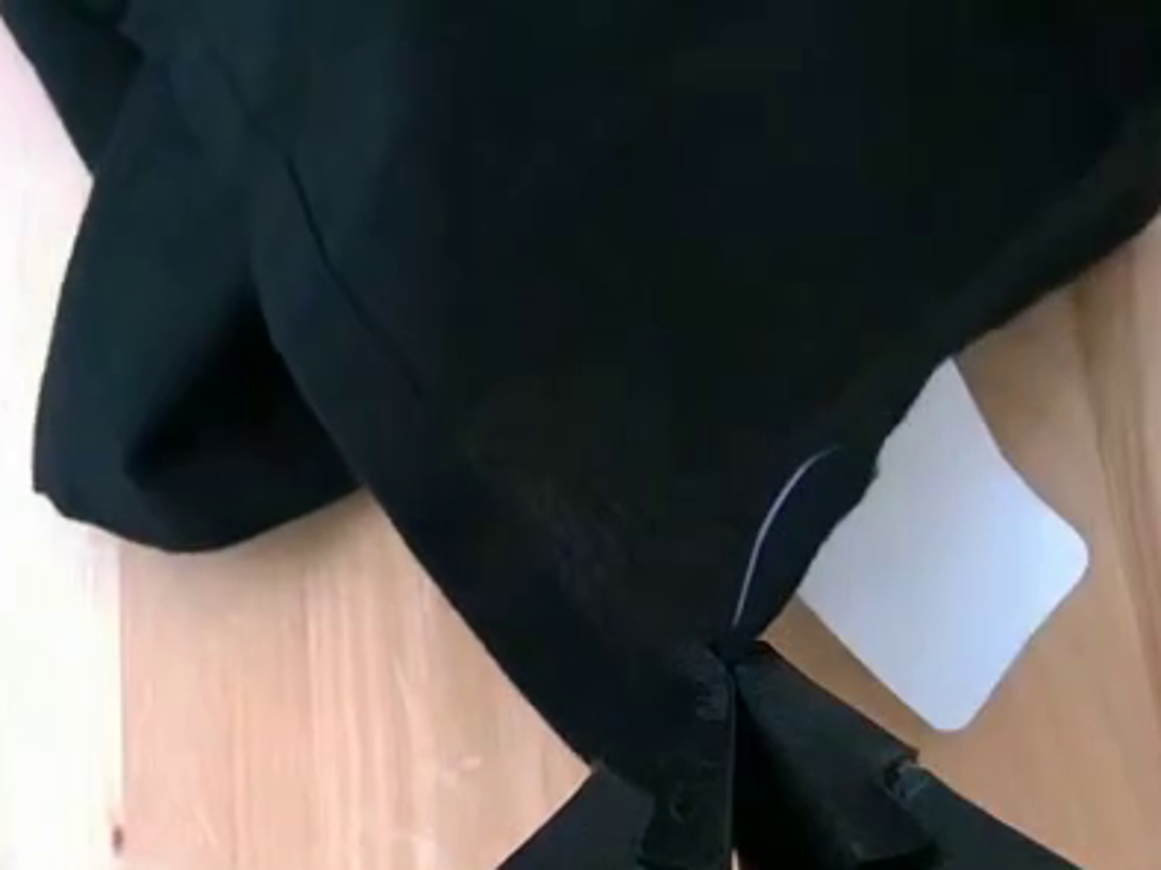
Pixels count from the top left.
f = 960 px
Q1. Please work out how wide the small white tag is. Report lengths in centimeters. Digits only.
A1. 3.4

Q2. How far is the cloth from me, looking through this camera in centimeters? Digits only.
A2. 17.2

Q3. How far does the camera sit from the small white tag in centimeters? Digits only.
A3. 15.4

